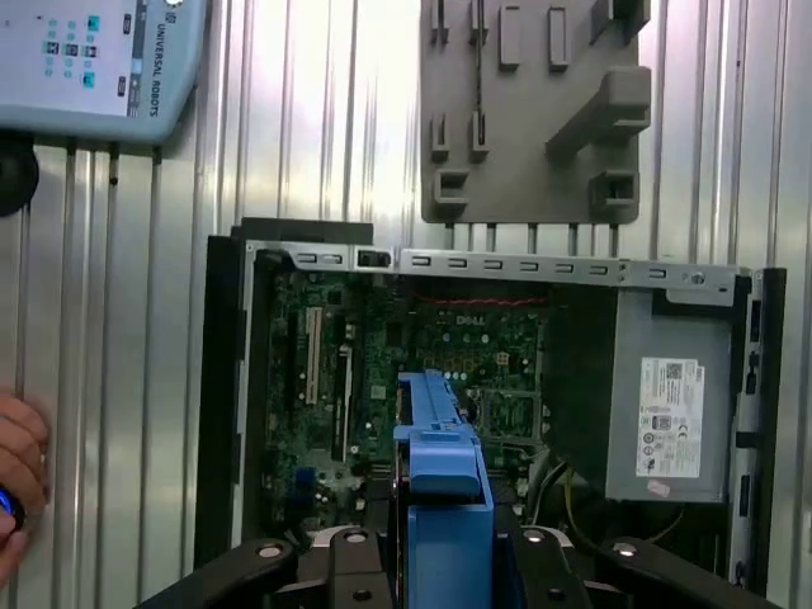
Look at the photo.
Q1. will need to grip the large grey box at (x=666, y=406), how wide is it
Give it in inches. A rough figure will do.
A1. Roughly 6in

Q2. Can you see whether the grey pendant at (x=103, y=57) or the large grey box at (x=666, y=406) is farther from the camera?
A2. The grey pendant

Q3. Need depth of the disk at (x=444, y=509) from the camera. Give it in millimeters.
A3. Roughly 128mm

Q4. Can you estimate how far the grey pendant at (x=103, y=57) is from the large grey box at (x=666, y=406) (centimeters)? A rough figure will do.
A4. Roughly 54cm

